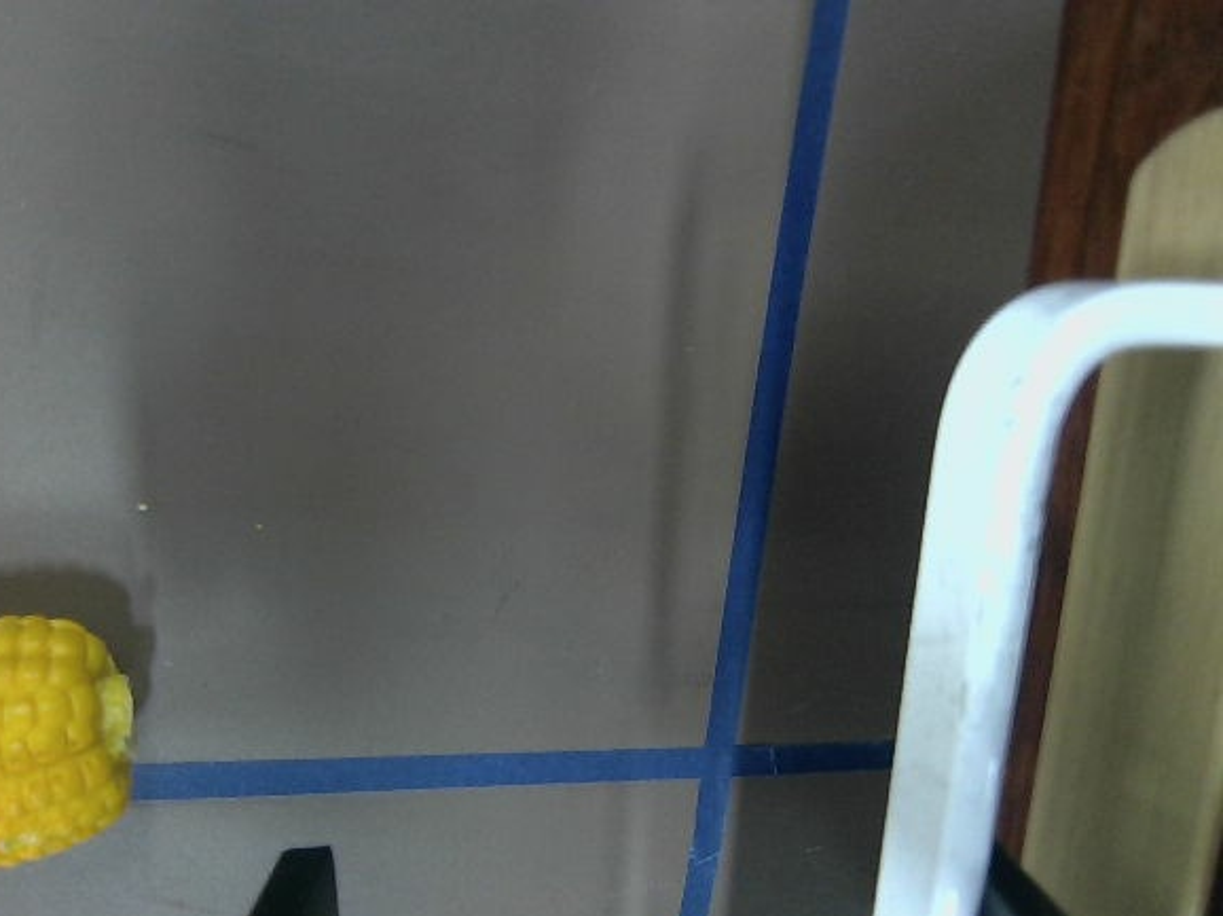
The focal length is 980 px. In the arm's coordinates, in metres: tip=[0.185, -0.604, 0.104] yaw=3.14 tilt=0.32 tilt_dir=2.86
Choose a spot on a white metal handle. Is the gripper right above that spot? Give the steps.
White metal handle: at (970, 637)
Where the gripper would land: (474, 646)
Offset right in the picture ~ 0.029 m
Offset up in the picture ~ 0.049 m
Picture right, in the arm's axes = (cos(yaw), sin(yaw)) = (cos(3.14), sin(3.14)) = (-1.000, 0.002)
Picture up, in the arm's axes = (-sin(yaw), cos(yaw)) = (-0.002, -1.000)
Move = offset right * picture right + offset up * picture up = 0.029 * (-1.000, 0.002) + 0.049 * (-0.002, -1.000) = (-0.029, -0.049) m
Target = tip + move = (0.185, -0.604) + (-0.029, -0.049) = (0.156, -0.653) m
Distance to move = sqrt((-0.029)**2 + (-0.049)**2) = 0.057 m
Lined up (within 0.02 m)? 0.057 >= 0.02, so no
